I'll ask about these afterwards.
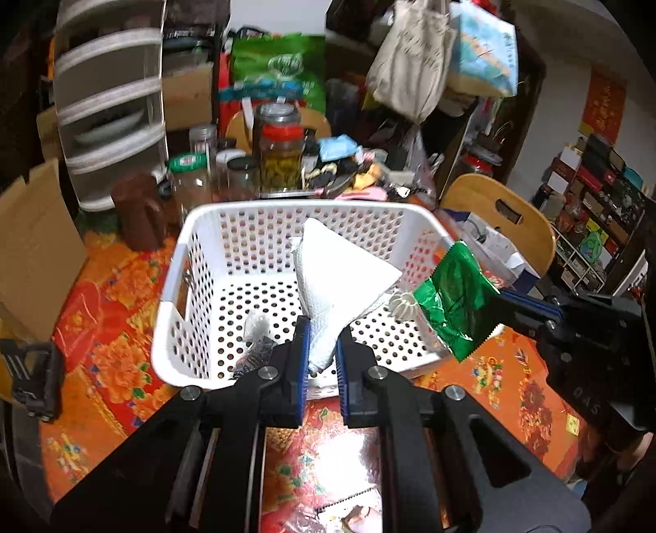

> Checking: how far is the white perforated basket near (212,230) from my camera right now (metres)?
Looks like 0.280 m.
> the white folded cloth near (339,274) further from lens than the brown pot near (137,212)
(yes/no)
No.
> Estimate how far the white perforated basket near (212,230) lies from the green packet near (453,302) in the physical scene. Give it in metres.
Close to 0.262 m.
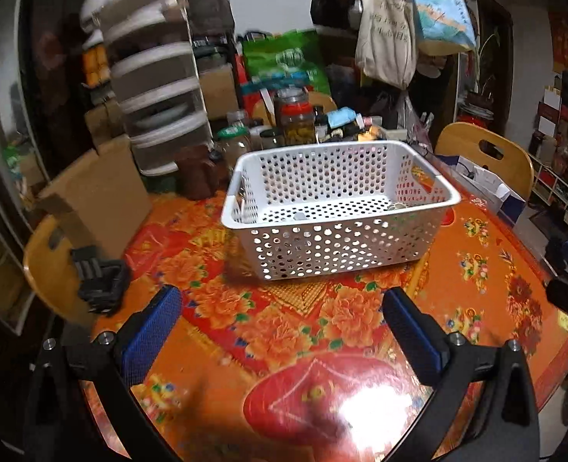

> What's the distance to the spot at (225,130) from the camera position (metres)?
I'd estimate 0.477 m.
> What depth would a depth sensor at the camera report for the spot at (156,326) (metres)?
It's 0.083 m away.
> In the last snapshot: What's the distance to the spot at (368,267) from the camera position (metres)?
Depth: 0.323 m.
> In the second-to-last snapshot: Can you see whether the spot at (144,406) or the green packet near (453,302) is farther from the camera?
The spot at (144,406) is further.
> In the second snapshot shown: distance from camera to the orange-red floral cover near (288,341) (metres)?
0.274 m, roughly.
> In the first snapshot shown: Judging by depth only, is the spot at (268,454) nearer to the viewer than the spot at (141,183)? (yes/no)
Yes.
